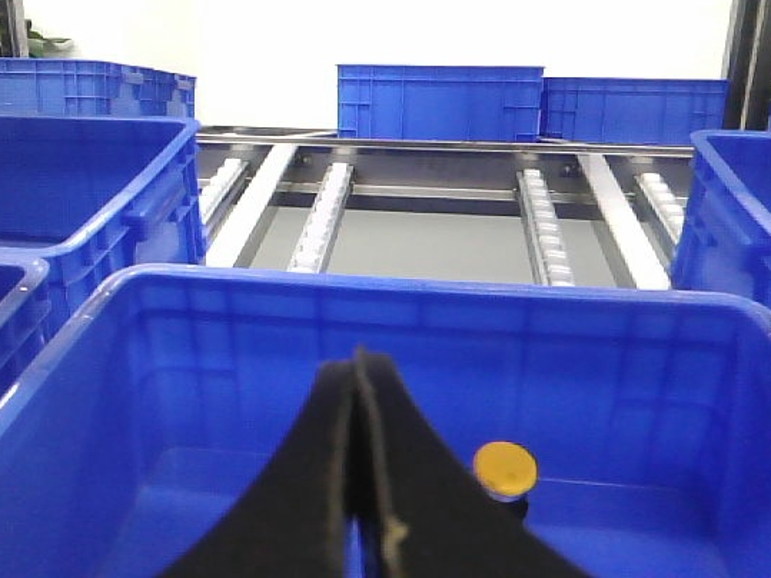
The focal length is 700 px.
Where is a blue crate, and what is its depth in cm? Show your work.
Position in the image: (389, 102)
Opposite edges: (339, 103), (539, 103)
Span in pixels = 539 - 339 = 200 px
Physical span ≈ 41.2 cm
Distance = focal length × physical span / span in pixels = 700 × 41.2 / 200 = 144.2 cm
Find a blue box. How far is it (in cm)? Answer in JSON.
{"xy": [585, 109], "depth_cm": 176.5}
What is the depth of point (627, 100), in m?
1.740
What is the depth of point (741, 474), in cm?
44.0
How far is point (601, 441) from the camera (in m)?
0.501
